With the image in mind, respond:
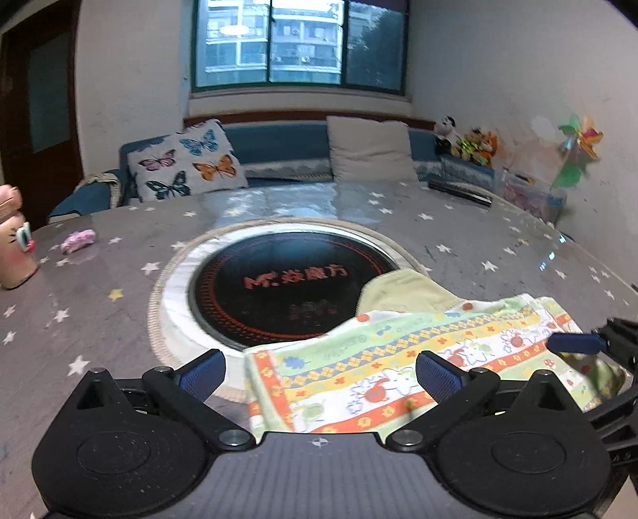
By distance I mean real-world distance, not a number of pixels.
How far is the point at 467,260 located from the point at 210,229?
359 millimetres

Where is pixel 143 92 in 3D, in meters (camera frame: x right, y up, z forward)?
(-1.157, 1.219, 1.366)

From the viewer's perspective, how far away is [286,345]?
0.699 ft

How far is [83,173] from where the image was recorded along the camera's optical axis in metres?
1.46

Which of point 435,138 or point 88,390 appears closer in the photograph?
point 88,390

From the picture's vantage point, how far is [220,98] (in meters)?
2.00

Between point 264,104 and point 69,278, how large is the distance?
92.79 inches

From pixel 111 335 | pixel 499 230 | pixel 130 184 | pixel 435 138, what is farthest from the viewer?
pixel 435 138

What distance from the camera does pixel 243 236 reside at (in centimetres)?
39.1

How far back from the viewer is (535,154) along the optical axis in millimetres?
1363

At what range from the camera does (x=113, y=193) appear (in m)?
1.28

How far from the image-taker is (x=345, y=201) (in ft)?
1.69

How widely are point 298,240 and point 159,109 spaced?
184.0 centimetres

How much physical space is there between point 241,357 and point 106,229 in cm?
39.6

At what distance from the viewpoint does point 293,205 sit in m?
0.49

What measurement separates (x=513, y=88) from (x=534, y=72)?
8.91 inches

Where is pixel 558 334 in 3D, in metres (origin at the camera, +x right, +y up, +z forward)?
(0.208, -0.047, 0.195)

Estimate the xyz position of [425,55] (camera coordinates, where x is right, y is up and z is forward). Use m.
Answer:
(0.959, 2.079, 2.026)

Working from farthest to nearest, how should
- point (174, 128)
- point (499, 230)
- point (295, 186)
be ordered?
point (174, 128) > point (295, 186) > point (499, 230)

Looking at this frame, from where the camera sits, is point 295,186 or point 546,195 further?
point 546,195

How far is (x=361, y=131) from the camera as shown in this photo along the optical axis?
1729 mm

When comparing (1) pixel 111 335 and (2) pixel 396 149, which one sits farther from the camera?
(2) pixel 396 149

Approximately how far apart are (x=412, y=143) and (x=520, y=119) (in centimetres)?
83.5
